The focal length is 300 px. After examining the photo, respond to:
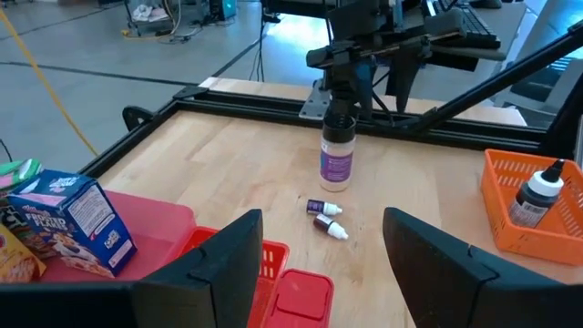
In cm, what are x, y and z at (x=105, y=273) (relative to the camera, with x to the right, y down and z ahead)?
(-22.0, 12.5, 34.1)

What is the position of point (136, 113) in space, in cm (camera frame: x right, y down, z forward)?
(-31.4, -10.6, 58.5)

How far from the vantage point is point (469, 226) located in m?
0.396

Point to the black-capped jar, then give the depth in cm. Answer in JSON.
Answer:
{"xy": [336, 157], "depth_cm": 40.9}

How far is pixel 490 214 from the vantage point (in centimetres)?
39.8

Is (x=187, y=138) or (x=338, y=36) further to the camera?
(x=187, y=138)

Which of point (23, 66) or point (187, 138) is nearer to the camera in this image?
point (187, 138)

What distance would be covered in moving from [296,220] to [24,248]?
31.8cm

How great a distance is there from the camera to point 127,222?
0.382m

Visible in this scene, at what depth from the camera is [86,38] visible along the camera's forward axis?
3.933 meters

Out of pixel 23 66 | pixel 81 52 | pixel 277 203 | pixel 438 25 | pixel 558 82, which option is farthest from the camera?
pixel 81 52

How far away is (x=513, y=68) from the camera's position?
44.0cm

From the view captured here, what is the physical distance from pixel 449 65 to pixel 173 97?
2.279 ft

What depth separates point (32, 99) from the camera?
2.591 m

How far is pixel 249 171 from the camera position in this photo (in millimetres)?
493

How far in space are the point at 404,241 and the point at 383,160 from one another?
17.15 inches

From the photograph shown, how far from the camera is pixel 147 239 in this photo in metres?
0.387

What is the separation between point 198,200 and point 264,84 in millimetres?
400
